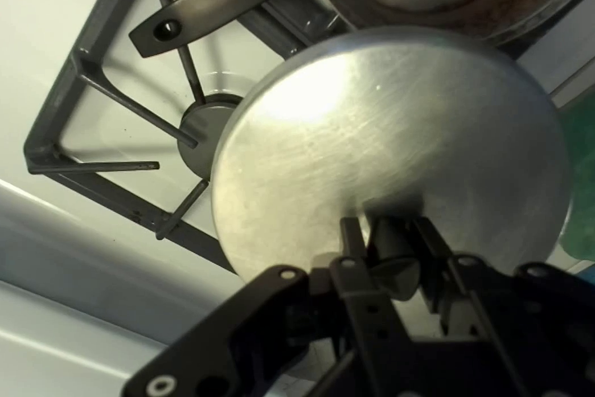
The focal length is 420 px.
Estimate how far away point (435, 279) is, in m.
0.137
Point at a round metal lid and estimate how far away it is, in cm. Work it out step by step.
Pixel: (398, 122)
Edge pixels: (216, 155), (564, 146)
Span in pixels = sqrt((564 - 216)**2 + (155 - 146)**2) = 348 px
True span ~ 12.9 cm
Depth = focal length * true span / span in pixels = 420 * 12.9 / 348 = 15.6 cm
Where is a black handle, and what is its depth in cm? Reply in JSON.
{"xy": [211, 5], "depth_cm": 22.5}
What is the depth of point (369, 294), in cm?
10.4
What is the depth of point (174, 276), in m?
0.447
